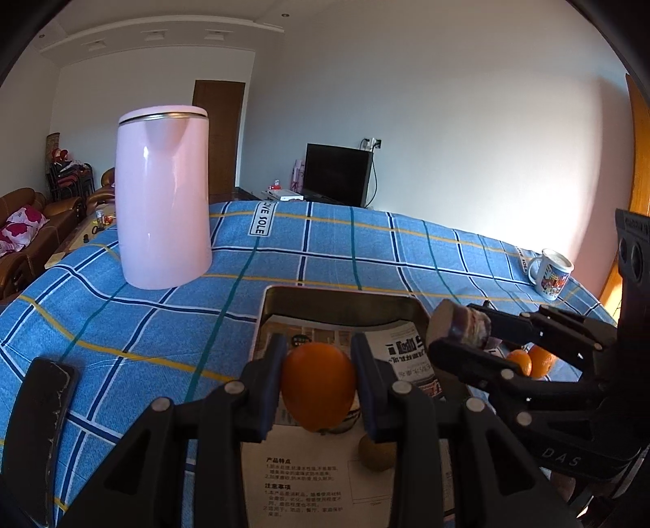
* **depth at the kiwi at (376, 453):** 118 mm
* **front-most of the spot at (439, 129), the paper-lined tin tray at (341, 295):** the paper-lined tin tray at (341, 295)
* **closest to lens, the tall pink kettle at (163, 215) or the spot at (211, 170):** the tall pink kettle at (163, 215)
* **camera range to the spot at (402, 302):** 235 mm
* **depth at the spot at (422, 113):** 1224 mm
